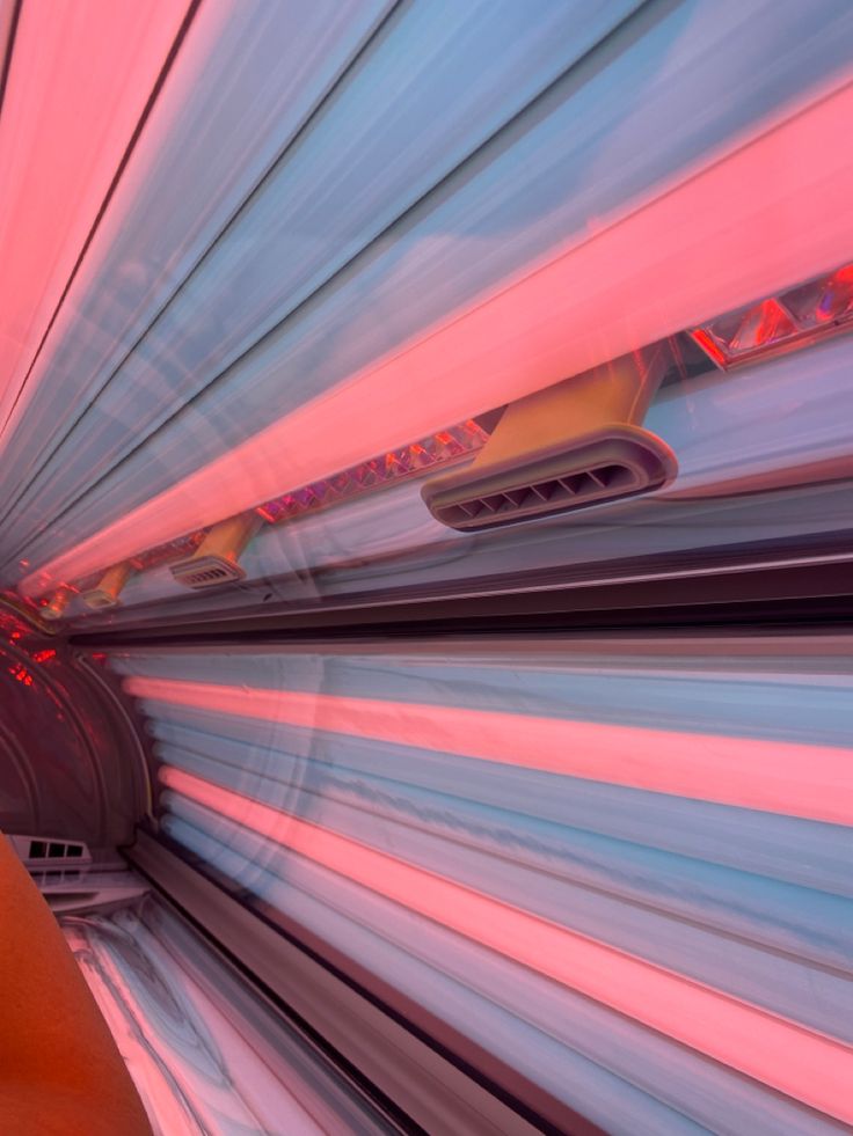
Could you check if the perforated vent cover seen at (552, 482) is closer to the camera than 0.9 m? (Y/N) Y
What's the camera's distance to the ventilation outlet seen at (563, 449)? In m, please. 0.451 m
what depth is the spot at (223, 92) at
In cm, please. 43.7 cm
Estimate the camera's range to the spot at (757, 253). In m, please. 0.395 m
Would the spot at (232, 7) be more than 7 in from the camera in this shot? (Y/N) Y
